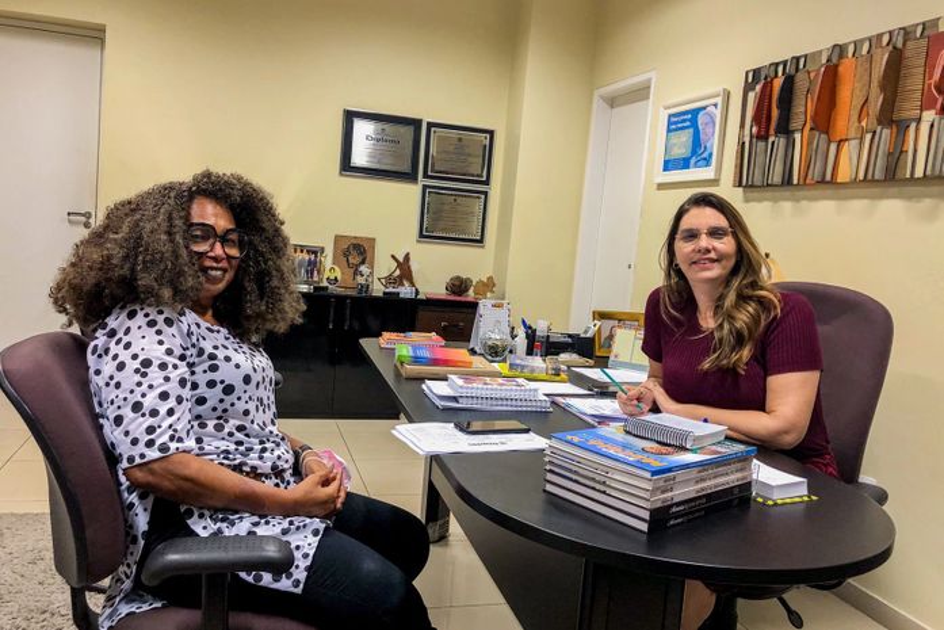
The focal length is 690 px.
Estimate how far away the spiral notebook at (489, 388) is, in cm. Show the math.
Opposite edges: (447, 385), (539, 390)
Real size ≈ 23.2 cm
Apparent size = √((539 − 447)² + (390 − 385)²) = 92 px
Depth = focal length × real size ÷ apparent size = 690 × 23.2 ÷ 92 = 174.0 cm
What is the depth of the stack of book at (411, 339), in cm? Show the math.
Opposite edges: (378, 340), (444, 340)
Real size ≈ 24.0 cm
Apparent size = 444 − 378 = 66 px
Depth = focal length × real size ÷ apparent size = 690 × 24.0 ÷ 66 = 250.9 cm
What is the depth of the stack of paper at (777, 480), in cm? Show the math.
Opposite edges: (752, 473), (807, 494)
Real size ≈ 10.6 cm
Apparent size = √((807 − 752)² + (494 − 473)²) = 59 px
Depth = focal length × real size ÷ apparent size = 690 × 10.6 ÷ 59 = 124.0 cm
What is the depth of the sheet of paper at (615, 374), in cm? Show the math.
Opposite edges: (569, 374), (646, 376)
Real size ≈ 24.8 cm
Apparent size = √((646 − 569)² + (376 − 374)²) = 77 px
Depth = focal length × real size ÷ apparent size = 690 × 24.8 ÷ 77 = 222.2 cm
